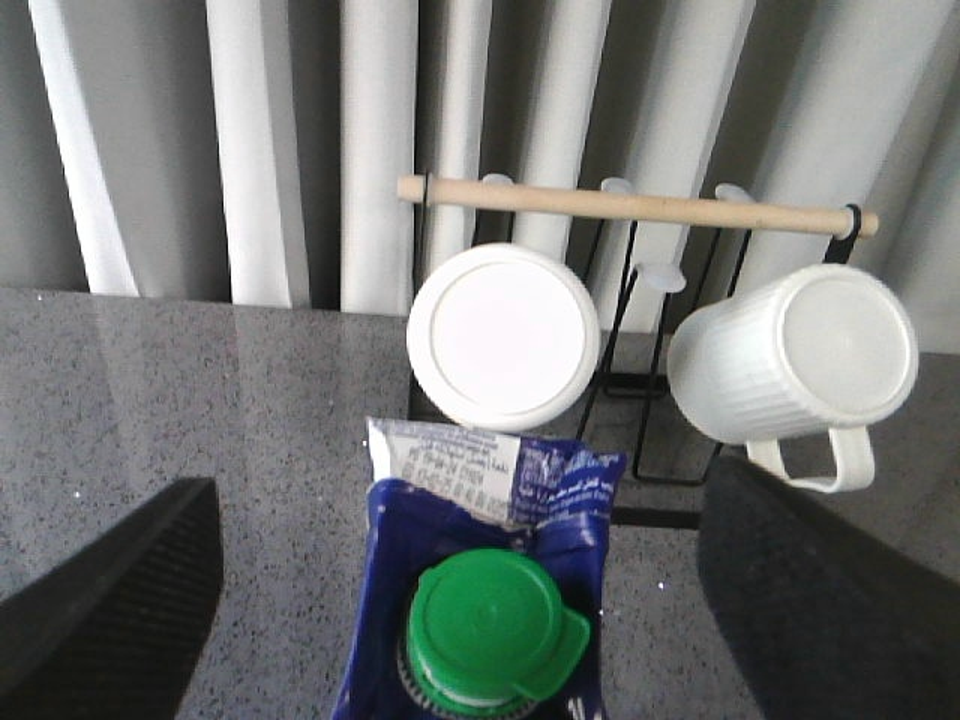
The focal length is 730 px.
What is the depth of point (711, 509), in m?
0.100
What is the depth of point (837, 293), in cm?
33.3
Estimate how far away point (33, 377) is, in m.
0.479
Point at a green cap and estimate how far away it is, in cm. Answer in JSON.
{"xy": [494, 621], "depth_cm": 14.4}
